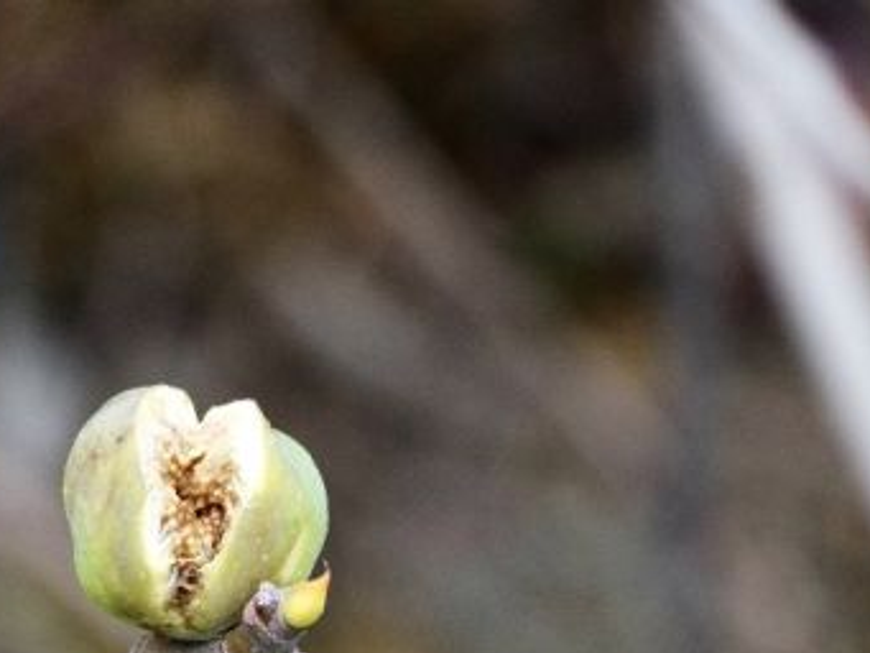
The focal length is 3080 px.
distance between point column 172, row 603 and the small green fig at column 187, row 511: 0.5 in
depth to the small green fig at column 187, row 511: 17.2 in
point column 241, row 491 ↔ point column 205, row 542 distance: 0.4 in
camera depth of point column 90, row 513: 17.2 in
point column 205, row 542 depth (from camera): 17.1 in
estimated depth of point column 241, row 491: 17.0 in
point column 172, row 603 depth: 17.1 in
